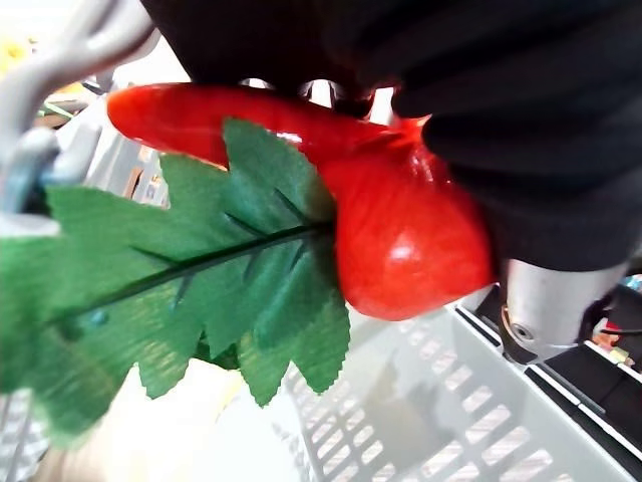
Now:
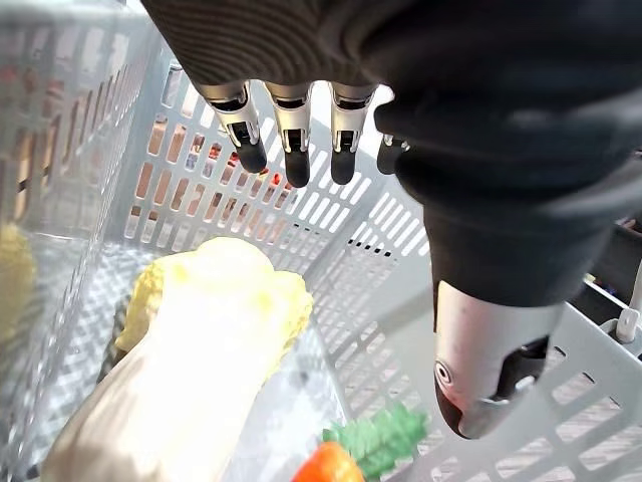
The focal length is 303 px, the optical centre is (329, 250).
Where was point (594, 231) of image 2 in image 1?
on the gripper
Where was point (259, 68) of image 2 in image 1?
on the gripper
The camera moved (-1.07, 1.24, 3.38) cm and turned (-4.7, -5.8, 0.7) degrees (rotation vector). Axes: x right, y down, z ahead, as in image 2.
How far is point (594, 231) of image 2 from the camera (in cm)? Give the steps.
In image 1: it moves with the camera, so can't triangulate
Estimated depth ~ 6.1 cm
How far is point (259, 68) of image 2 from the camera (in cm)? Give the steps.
In image 1: it moves with the camera, so can't triangulate
Estimated depth ~ 9.1 cm
